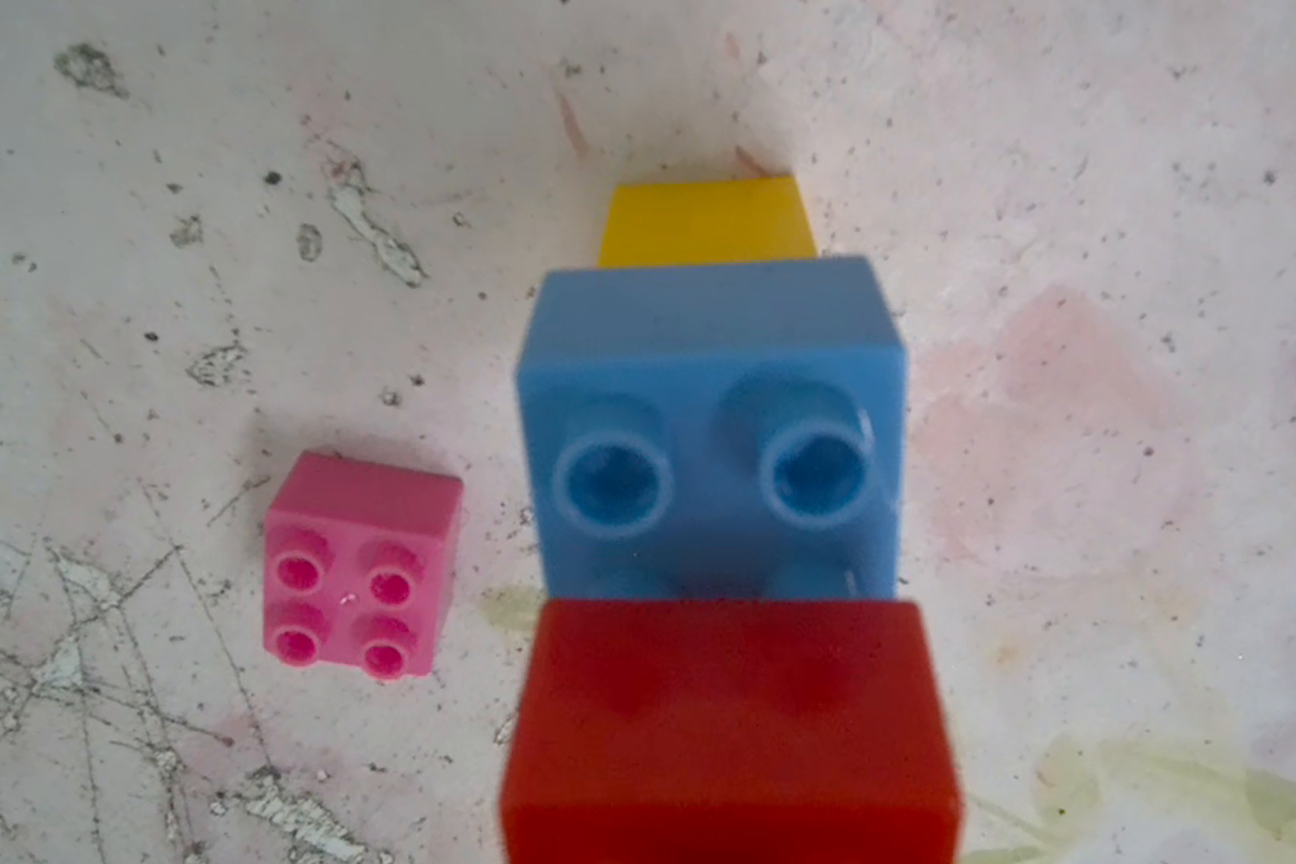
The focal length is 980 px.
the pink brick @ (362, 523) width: 32 millimetres
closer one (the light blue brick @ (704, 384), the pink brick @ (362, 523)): The light blue brick
